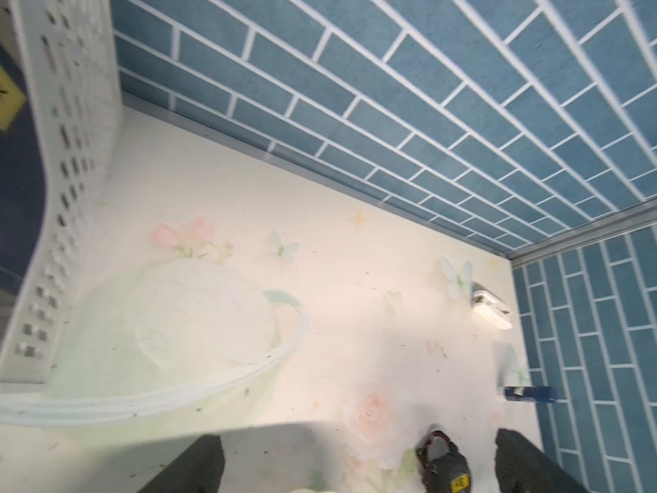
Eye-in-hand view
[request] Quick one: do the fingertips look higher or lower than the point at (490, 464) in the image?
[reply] higher
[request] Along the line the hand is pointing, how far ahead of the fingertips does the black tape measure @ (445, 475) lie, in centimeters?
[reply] 17.1 centimeters
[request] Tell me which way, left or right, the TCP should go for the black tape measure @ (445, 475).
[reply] right
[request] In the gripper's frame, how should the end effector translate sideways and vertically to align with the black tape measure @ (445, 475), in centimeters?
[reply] 12.0 centimeters right, then 31.8 centimeters down
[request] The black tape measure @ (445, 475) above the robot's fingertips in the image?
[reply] no
